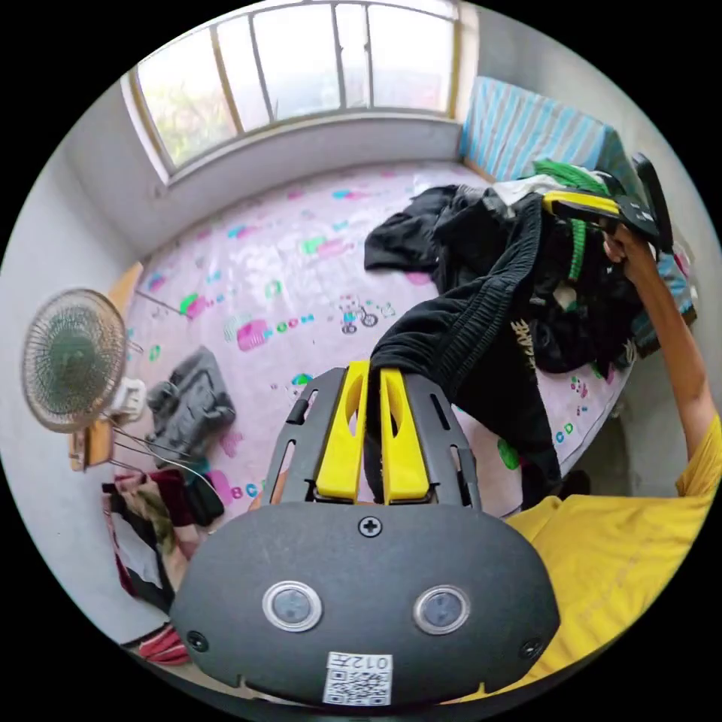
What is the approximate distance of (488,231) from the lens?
0.669 m

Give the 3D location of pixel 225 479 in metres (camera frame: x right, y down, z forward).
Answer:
(-0.491, 0.399, 0.590)

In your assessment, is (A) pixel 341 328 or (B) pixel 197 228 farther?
(B) pixel 197 228

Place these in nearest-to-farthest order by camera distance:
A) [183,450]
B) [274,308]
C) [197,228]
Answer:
1. [183,450]
2. [274,308]
3. [197,228]

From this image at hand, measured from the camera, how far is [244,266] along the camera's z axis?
95.0 centimetres

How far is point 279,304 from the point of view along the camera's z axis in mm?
840

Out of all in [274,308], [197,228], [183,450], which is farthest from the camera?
[197,228]

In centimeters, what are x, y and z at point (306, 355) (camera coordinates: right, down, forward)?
(-20.8, -4.2, 75.4)

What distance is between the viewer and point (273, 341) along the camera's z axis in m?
0.778

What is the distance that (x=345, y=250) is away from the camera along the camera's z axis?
37.49 inches

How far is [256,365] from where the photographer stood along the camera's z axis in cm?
74.5

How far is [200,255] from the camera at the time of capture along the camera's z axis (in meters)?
1.042

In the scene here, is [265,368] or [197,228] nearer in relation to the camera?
[265,368]

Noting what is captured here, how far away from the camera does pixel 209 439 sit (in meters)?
0.634

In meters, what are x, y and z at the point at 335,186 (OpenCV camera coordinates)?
(-0.212, -1.369, 1.256)

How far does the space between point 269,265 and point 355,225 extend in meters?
0.524

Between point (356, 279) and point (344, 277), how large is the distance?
5.6 cm

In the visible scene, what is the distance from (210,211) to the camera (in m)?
1.264

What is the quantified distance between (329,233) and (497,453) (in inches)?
50.24

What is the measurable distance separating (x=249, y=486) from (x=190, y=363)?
0.532m

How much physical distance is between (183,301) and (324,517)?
4.516ft

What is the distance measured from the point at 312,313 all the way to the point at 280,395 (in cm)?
34.6

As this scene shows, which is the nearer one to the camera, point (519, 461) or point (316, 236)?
point (519, 461)
